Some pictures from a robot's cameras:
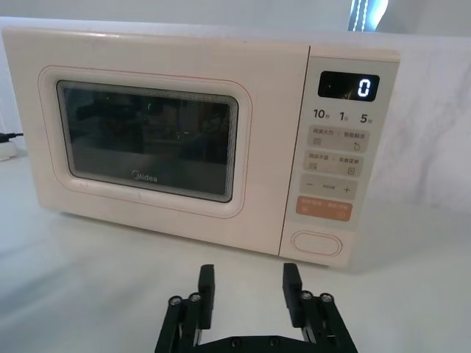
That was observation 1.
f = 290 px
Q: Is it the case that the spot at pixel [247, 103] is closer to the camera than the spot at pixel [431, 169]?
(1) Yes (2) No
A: (1) Yes
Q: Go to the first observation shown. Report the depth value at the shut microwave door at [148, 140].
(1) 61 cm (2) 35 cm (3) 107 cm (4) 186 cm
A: (2) 35 cm
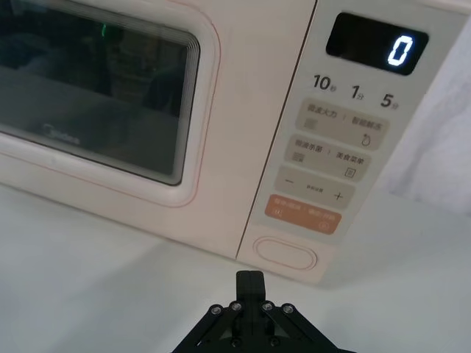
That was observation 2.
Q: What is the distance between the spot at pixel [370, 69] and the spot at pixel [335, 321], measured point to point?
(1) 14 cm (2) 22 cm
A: (2) 22 cm
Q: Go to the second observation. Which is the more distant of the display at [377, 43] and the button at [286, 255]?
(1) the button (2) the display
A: (1) the button
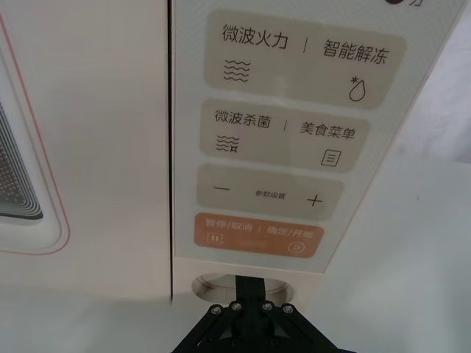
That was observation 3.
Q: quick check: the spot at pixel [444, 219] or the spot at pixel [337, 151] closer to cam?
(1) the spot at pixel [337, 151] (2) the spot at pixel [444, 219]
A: (1) the spot at pixel [337, 151]
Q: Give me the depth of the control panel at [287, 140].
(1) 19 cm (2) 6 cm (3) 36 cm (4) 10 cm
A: (4) 10 cm
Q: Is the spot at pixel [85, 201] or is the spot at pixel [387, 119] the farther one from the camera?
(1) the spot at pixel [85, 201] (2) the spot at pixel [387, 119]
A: (1) the spot at pixel [85, 201]
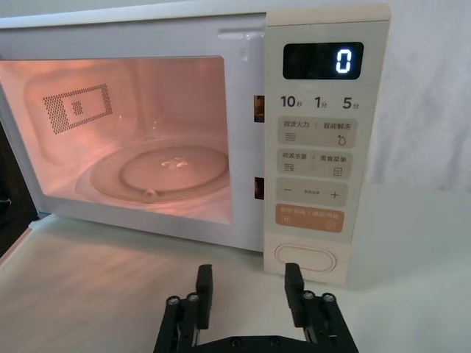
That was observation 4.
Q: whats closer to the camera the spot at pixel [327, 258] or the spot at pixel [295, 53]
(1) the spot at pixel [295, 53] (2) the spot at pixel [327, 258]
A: (1) the spot at pixel [295, 53]
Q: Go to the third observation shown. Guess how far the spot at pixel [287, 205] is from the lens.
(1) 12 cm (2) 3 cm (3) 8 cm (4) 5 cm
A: (1) 12 cm
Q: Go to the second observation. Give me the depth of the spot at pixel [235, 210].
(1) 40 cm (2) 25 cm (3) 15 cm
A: (2) 25 cm
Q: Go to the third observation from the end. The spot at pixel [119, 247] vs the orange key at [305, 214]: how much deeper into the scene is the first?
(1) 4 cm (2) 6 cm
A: (1) 4 cm
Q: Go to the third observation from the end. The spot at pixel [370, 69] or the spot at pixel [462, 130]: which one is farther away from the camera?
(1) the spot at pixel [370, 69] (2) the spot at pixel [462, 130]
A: (2) the spot at pixel [462, 130]
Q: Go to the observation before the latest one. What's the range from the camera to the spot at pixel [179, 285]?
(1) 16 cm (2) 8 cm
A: (1) 16 cm
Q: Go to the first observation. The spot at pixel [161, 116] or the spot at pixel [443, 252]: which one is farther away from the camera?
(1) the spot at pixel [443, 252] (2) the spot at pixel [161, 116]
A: (1) the spot at pixel [443, 252]
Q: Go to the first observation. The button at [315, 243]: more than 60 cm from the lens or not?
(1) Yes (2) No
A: (2) No
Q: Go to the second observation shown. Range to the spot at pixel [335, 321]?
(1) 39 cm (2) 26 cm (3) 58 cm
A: (2) 26 cm
